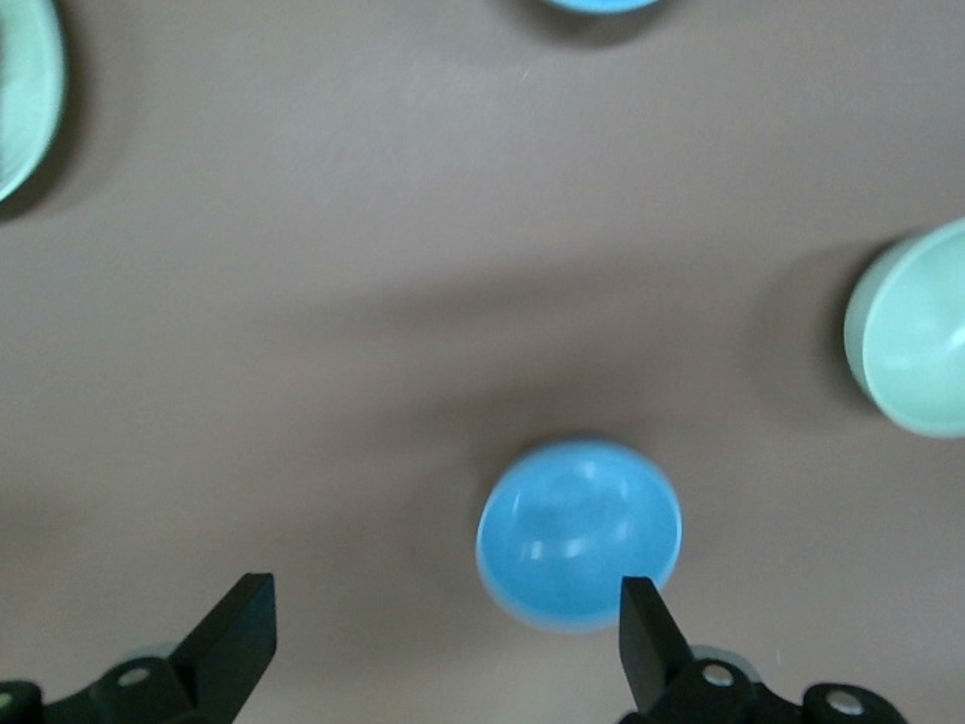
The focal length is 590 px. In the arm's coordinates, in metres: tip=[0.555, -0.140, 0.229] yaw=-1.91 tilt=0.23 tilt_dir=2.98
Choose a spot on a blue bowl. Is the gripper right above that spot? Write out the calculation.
Blue bowl: at (581, 516)
Spot straight below the gripper: (455, 349)
Gap right in the picture ≈ 0.087 m
Gap up in the picture ≈ -0.127 m
Picture right, in the arm's axes = (cos(yaw), sin(yaw)) = (cos(-1.91), sin(-1.91)) = (-0.333, -0.943)
Picture up, in the arm's axes = (-sin(yaw), cos(yaw)) = (0.943, -0.333)
Move = gap right * picture right + gap up * picture up = 0.087 * (-0.333, -0.943) + (-0.127) * (0.943, -0.333) = (-0.149, -0.040) m
New position = tip + move = (0.555, -0.140) + (-0.149, -0.040) = (0.406, -0.180) m
Length of the move = sqrt((-0.149)^2 + (-0.040)^2) = 0.154 m
Lined up (within 0.02 m)? 0.154 >= 0.02, so no
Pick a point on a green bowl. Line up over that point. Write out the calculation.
Green bowl: at (906, 309)
Spot straight below the gripper: (455, 349)
Gap right in the picture ≈ 0.306 m
Gap up in the picture ≈ 0.019 m
Picture right, in the arm's axes = (cos(yaw), sin(yaw)) = (cos(-1.91), sin(-1.91)) = (-0.333, -0.943)
Picture up, in the arm's axes = (-sin(yaw), cos(yaw)) = (0.943, -0.333)
Move = gap right * picture right + gap up * picture up = 0.306 * (-0.333, -0.943) + 0.019 * (0.943, -0.333) = (-0.084, -0.295) m
New position = tip + move = (0.555, -0.140) + (-0.084, -0.295) = (0.471, -0.435) m
Length of the move = sqrt((-0.084)^2 + (-0.295)^2) = 0.307 m
Lined up before the move (within 0.02 m)? 0.307 >= 0.02, so no
